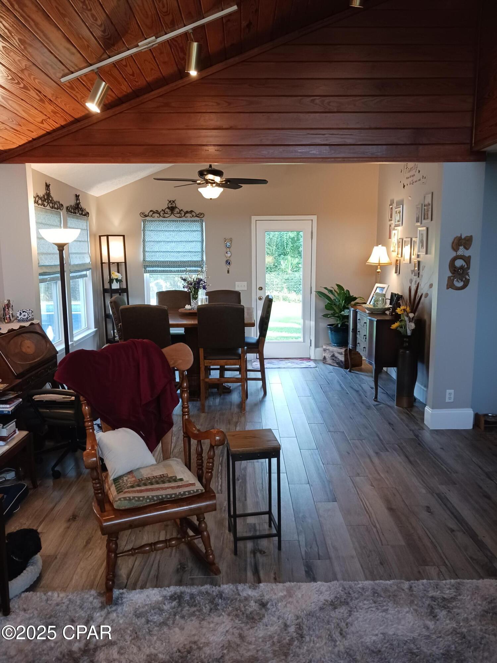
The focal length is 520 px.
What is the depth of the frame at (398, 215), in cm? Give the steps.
Opposite edges: (398, 204), (397, 227)
Physical size ≈ 27.3 cm
Size in pixels = √((398 − 397)² + (227 − 204)²) = 23 px
Depth = focal length × physical size / size in pixels = 520 × 27.3 / 23 = 617.2 cm
